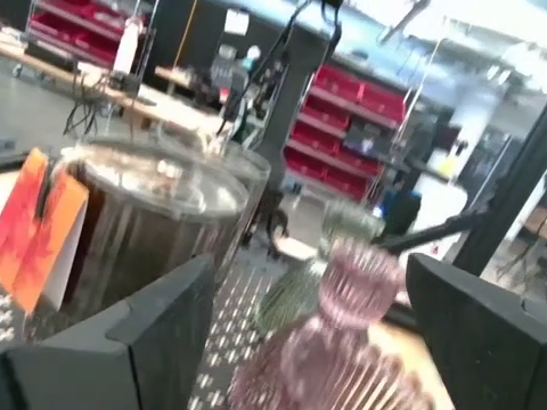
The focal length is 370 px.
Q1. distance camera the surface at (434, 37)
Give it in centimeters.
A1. The camera is 411.1 cm from the surface at (434, 37).

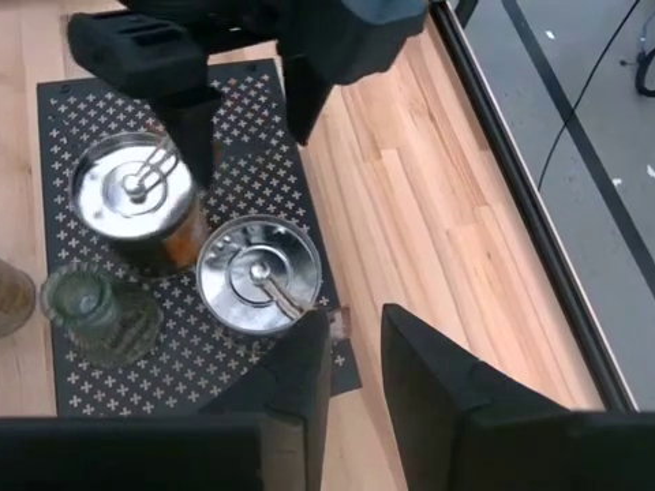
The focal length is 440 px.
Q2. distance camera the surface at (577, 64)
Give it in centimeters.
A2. The camera is 197.6 cm from the surface at (577, 64).

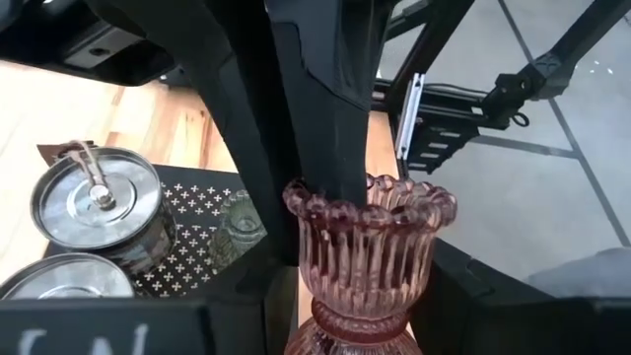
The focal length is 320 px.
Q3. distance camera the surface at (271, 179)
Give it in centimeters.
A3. The camera is 7.8 cm from the surface at (271, 179).

